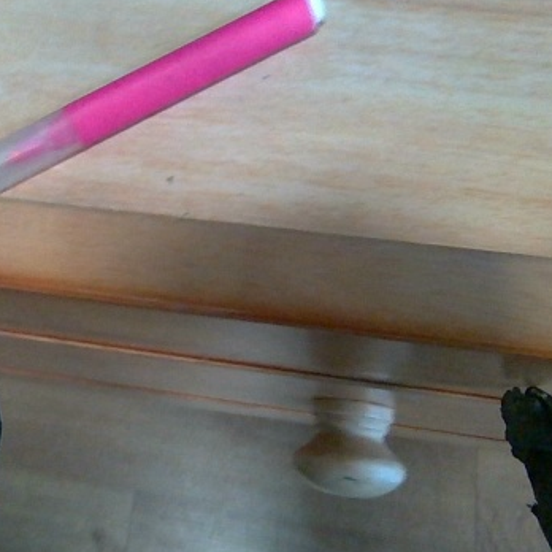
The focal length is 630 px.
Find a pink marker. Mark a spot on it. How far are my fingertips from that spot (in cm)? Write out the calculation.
Where the fingertips would meet: pixel (244, 402), depth ≈ 10.0 cm
Pink marker: pixel (286, 21), depth ≈ 21.6 cm
Forward = object depth − fingertip depth = 21.6 − 10.0 = 11.6 cm
Right of the fingertips ≈ 2.3 cm
Down from the fingertips ≈ -10.4 cm
Total distance = √(forward² + right² + down²) = √(11.6² + 2.3² + (-10.4)²) = 15.7 cm
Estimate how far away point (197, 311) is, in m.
0.083
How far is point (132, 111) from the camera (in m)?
0.215
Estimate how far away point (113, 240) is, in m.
0.087
